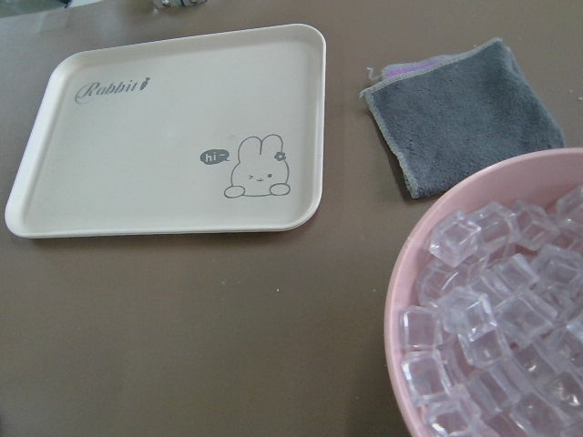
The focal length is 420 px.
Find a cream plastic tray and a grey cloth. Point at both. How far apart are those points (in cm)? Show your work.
Cream plastic tray: at (193, 134), depth ≈ 41.0 cm
Grey cloth: at (454, 114), depth ≈ 35.2 cm
Gap in the image plane ≈ 23.1 cm
Depth gap = 41.0 - 35.2 = 5.8 cm
Distance = √(gap in the image plane² + depth gap²) = √(23.1² + 5.8²) = 23.8 cm
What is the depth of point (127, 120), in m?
0.435
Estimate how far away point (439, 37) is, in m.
0.397
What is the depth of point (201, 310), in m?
0.340
